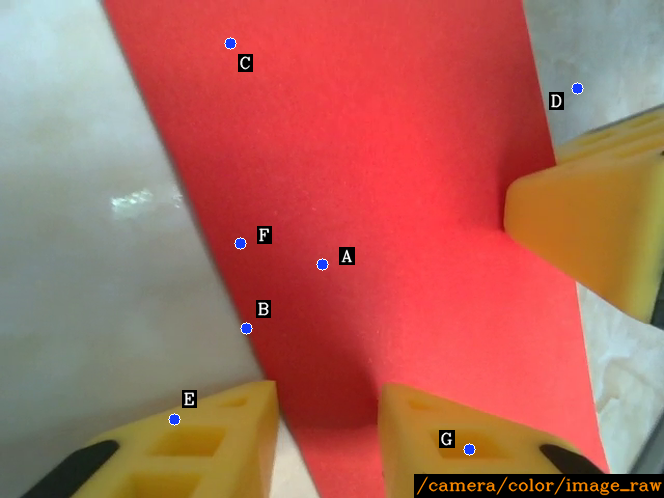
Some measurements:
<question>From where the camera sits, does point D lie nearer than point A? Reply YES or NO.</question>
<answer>NO</answer>
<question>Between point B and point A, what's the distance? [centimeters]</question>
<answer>2.2</answer>
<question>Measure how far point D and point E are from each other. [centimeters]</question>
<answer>19.7</answer>
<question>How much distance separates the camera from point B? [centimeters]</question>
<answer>9.1</answer>
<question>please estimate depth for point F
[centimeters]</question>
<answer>8.6</answer>
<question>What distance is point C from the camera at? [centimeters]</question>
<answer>7.9</answer>
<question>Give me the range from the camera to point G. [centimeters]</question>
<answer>7.1</answer>
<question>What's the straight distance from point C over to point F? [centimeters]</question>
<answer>3.9</answer>
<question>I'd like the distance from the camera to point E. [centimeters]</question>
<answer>7.1</answer>
